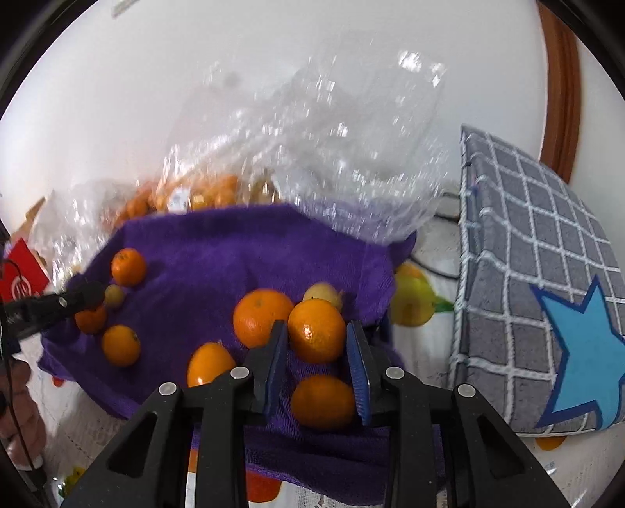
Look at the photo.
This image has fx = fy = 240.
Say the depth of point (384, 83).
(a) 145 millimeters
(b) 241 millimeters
a
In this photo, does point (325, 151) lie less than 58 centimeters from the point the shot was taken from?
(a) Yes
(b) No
a
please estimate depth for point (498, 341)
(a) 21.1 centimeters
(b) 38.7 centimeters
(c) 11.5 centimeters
c
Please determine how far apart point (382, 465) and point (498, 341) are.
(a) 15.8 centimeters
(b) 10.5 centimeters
b
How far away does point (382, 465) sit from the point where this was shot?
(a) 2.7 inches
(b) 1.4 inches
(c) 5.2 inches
a
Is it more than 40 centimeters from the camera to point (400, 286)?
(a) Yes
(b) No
b
